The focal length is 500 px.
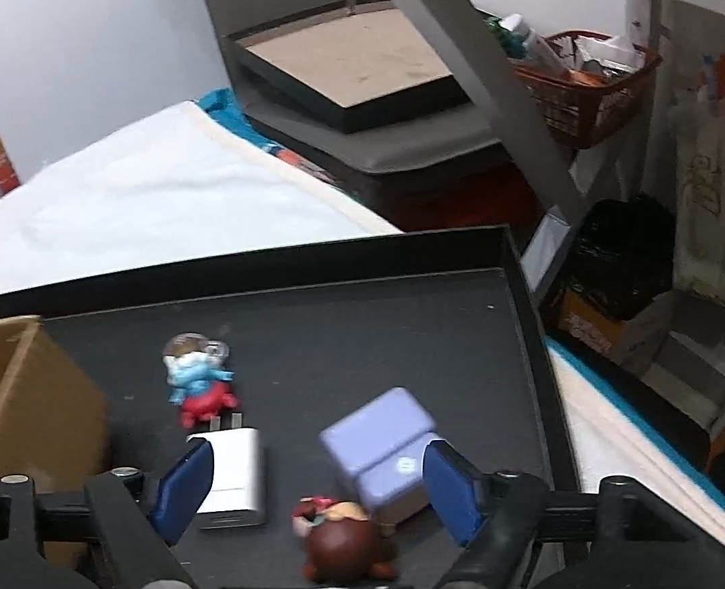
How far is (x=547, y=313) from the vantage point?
70.4 centimetres

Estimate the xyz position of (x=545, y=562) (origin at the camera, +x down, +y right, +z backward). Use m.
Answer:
(0.109, 0.078, -0.178)

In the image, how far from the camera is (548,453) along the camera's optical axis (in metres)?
0.231

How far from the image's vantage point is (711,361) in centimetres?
69.9

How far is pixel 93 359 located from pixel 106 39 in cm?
144.0

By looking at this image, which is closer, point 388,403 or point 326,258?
point 388,403

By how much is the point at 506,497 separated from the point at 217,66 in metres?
1.782

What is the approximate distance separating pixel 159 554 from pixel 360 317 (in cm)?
25.9

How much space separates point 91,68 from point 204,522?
1.585m

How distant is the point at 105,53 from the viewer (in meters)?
1.326

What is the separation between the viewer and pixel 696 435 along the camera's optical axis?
482mm

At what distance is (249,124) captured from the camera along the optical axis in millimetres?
689

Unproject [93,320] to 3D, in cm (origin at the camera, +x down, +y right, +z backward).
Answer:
(1.8, -20.8, -35.3)

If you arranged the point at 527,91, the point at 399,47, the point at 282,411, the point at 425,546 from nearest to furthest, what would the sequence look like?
1. the point at 425,546
2. the point at 282,411
3. the point at 527,91
4. the point at 399,47

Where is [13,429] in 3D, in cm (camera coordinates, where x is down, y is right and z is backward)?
(5.7, -15.1, -17.6)

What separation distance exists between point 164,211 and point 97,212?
0.102 metres

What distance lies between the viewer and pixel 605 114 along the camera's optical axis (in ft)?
1.522

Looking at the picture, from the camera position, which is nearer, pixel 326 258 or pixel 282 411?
pixel 282 411

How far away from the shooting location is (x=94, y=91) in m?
1.368

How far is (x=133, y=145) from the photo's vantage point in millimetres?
626

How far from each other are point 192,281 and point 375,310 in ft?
0.431

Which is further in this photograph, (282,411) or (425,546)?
(282,411)

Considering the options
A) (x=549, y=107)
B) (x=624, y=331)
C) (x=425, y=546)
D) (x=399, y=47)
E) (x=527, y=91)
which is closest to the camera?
(x=425, y=546)
